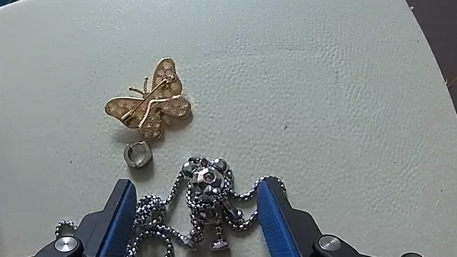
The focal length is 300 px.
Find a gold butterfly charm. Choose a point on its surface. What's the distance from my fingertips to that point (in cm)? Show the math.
Where the fingertips would meet: pixel (196, 193), depth ≈ 12.9 cm
Gold butterfly charm: pixel (145, 112), depth ≈ 14.3 cm
Ahead = object depth - fingertip depth = 14.3 - 12.9 = 1.4 cm
Right of the fingertips ≈ -2.5 cm
Down from the fingertips ≈ -3.6 cm
Total distance = √(ahead² + right² + down²) = √(1.4² + (-2.5)² + (-3.6)²) = 4.6 cm
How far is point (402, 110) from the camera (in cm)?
12.8
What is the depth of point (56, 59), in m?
0.169
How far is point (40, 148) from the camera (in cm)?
14.7
